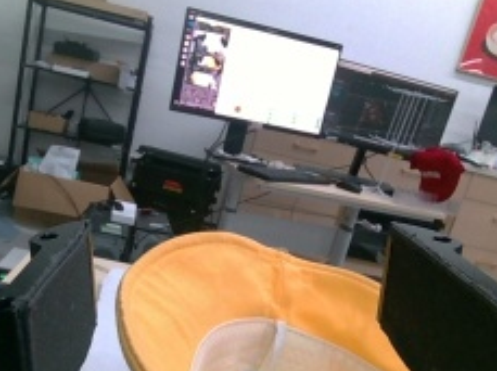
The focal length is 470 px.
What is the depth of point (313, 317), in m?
0.26
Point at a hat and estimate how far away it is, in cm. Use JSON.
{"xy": [437, 161], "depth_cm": 173.4}
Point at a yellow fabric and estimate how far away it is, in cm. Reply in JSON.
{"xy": [207, 280], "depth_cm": 22.1}
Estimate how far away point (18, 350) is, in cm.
6.9
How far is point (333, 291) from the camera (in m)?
0.27
